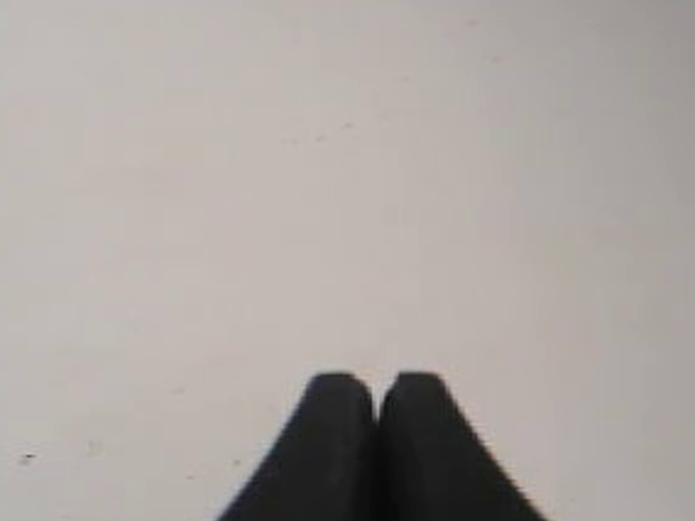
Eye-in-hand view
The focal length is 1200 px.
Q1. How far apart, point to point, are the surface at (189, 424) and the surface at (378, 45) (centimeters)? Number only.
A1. 25.5

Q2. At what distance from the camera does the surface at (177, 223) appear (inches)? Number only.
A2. 18.3

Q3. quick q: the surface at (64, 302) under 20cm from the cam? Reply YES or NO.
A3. NO

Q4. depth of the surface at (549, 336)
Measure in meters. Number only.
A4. 0.400

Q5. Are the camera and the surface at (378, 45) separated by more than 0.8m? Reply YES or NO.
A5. NO

